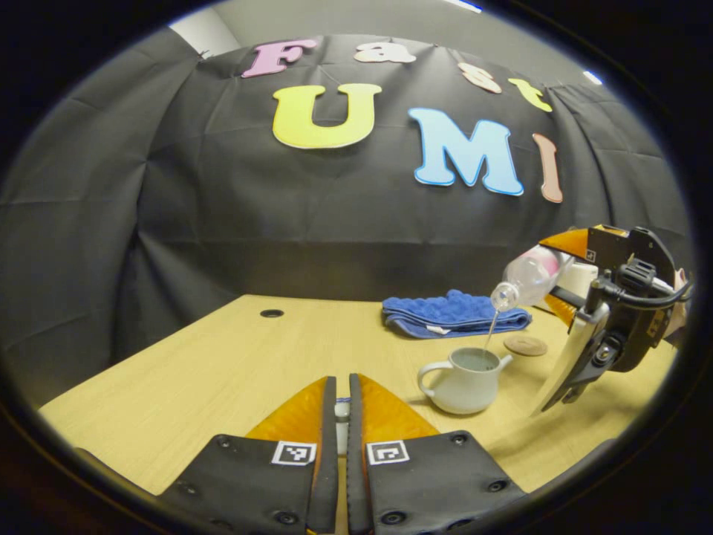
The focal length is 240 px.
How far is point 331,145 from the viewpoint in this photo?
23.09 inches

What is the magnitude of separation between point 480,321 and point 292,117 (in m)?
0.796

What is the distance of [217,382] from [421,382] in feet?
0.810

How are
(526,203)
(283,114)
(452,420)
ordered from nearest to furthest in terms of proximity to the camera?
1. (452,420)
2. (283,114)
3. (526,203)

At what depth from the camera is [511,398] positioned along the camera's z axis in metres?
0.210

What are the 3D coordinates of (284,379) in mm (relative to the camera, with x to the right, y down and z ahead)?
(-91, 165, 267)

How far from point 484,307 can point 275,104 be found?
89.7cm

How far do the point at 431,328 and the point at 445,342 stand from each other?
1.83 inches

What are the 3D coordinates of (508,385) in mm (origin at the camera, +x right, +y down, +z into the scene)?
(217, 183, 242)

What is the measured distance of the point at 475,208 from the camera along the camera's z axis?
635mm

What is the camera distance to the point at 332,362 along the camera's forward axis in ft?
1.071

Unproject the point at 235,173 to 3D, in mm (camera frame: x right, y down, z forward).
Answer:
(-343, -314, 574)

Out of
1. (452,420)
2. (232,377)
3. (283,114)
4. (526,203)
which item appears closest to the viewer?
(452,420)

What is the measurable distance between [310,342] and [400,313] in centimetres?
19.0

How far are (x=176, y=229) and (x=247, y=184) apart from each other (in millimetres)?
288

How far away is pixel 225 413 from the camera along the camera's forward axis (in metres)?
0.175

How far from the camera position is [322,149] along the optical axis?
0.593 meters

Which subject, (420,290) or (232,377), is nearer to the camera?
(232,377)

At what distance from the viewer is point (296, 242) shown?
62.6 cm

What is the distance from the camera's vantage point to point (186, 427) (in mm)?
132

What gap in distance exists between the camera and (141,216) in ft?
1.799

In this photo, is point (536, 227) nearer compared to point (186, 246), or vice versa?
point (186, 246)
